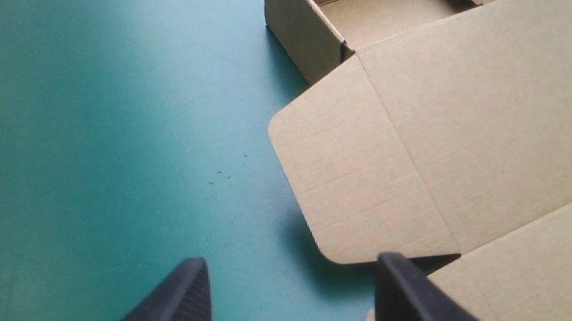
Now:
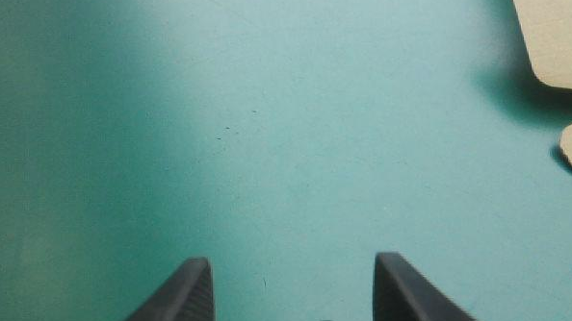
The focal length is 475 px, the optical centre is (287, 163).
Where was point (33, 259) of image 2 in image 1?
[23, 309]
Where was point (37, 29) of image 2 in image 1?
[32, 75]
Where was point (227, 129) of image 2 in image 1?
[218, 175]
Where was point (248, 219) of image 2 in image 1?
[238, 266]
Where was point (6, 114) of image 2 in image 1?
[0, 161]
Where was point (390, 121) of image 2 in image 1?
hidden
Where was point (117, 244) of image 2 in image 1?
[108, 292]
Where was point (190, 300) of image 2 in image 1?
on the gripper
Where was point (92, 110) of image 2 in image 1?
[86, 156]
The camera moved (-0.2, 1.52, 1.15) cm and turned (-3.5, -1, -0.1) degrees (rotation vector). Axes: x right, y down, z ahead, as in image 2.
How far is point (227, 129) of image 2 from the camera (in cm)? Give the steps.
Match in image 1: (218, 175)
Lens distortion: small
With the camera's turn undone = (218, 175) rotated by (3.5, 1, 0.1) degrees = (226, 146)
Disparity in y = 146 − 129 = 17 px
Pixels from centre = 146 − 163 = -17 px
Depth = (focal length × move down − pixels from centre × move ahead) / disparity = (475 × 1.52 − (-17) × 1.15) / 17 = (722 − (-19.55)) / 17 = 741.55 / 17 = 43.6 cm
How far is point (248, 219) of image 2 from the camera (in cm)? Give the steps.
Match in image 1: (238, 266)
Lens distortion: small
With the camera's turn undone = (238, 266) rotated by (3.5, 1, 0.1) degrees = (247, 236)
Disparity in y = 236 − 219 = 17 px
Pixels from centre = 236 − 163 = 73 px
Depth = (focal length × move down − pixels from centre × move ahead) / disparity = (475 × 1.52 − 73 × 1.15) / 17 = (722 − 83.95) / 17 = 638.05 / 17 = 37.5 cm
